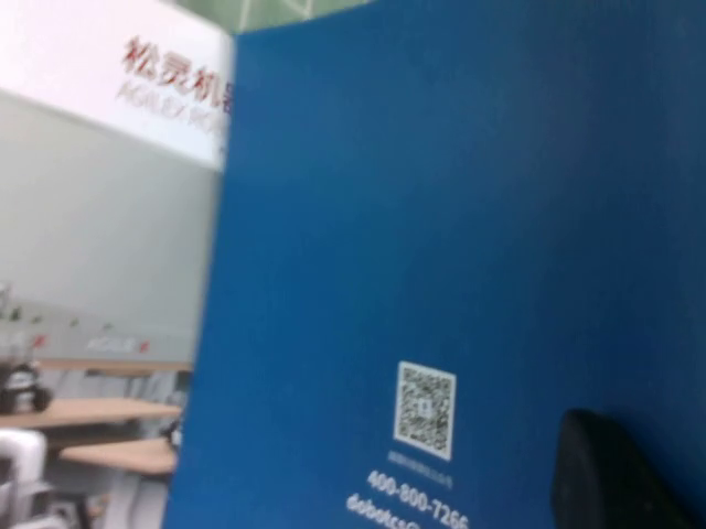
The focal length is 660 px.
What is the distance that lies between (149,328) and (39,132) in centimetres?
8.0

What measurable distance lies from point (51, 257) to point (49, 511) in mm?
87

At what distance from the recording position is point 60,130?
0.235 metres

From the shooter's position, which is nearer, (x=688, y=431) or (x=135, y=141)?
(x=688, y=431)

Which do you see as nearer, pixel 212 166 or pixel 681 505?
pixel 681 505

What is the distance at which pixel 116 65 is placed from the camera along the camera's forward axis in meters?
0.250

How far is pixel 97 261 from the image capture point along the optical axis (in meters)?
0.243

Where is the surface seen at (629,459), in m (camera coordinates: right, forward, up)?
(0.040, 0.093, -0.026)

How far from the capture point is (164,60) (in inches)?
10.42

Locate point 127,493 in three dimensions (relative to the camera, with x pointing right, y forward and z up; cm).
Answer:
(-8.0, 24.8, -8.1)

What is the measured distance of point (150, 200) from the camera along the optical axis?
0.846 feet

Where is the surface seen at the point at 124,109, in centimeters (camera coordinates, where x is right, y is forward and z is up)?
(-8.3, 25.2, 6.1)

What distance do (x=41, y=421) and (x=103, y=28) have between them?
0.468 feet

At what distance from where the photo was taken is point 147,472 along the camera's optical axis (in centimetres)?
25.3

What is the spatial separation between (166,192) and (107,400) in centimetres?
8.2

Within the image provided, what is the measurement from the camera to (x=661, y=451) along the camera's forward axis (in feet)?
0.325

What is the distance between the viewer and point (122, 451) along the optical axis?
9.73 inches

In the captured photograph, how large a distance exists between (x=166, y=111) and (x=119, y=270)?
66 mm

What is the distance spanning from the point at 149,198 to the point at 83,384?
0.073 meters

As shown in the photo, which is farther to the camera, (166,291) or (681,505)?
(166,291)

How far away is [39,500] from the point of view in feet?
0.740
